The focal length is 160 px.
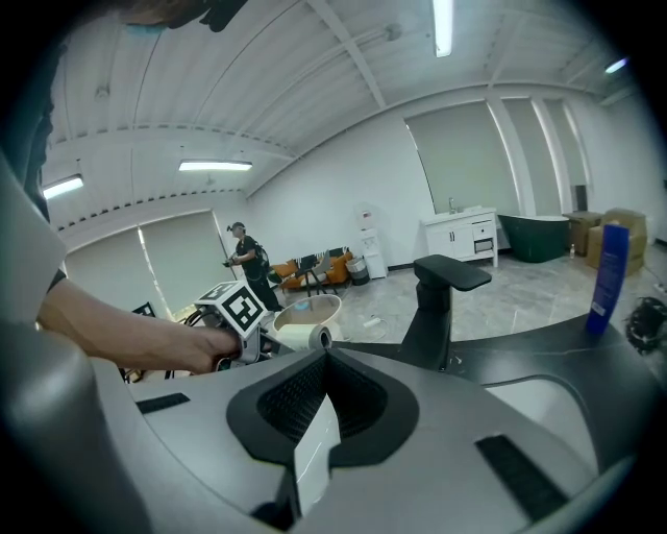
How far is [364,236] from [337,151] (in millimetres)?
1570

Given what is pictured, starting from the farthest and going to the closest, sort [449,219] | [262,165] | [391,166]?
1. [262,165]
2. [391,166]
3. [449,219]

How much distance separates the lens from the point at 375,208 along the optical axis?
243.0 cm

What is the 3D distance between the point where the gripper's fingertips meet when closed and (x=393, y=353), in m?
0.233

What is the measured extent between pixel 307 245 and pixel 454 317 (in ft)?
9.168

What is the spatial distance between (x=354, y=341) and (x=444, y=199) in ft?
7.675

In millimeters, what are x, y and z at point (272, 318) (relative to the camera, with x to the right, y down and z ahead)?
(-932, 767, 2360)

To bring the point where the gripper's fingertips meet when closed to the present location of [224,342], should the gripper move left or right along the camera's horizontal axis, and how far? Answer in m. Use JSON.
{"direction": "left", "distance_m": 0.132}

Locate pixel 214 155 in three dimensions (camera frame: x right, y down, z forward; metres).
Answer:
(-1.787, -1.751, 1.755)

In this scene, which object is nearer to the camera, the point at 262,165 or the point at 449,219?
the point at 449,219

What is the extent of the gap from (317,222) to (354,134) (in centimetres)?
171.9

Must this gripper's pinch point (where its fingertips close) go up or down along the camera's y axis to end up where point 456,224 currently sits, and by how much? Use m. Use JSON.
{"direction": "up", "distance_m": 0.628}

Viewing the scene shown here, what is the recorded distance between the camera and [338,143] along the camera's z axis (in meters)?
2.278

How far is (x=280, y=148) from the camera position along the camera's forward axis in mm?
2262

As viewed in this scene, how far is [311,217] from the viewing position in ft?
9.841

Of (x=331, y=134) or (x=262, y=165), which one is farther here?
(x=262, y=165)

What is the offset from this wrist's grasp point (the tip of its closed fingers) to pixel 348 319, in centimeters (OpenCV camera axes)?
(20.2, 50.0, 160.7)

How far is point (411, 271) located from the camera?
2.351 metres

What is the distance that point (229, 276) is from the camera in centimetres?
329.7

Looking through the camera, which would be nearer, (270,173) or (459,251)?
(459,251)

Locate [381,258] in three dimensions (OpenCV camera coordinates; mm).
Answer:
(804, -194, 2418)

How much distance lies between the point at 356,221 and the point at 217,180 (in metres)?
2.889

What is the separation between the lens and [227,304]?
18.7 centimetres

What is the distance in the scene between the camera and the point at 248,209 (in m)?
3.594

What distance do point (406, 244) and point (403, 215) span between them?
47.4cm

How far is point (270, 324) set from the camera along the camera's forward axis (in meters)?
2.159

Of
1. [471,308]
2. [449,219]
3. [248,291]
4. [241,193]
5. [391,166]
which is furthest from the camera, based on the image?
[241,193]
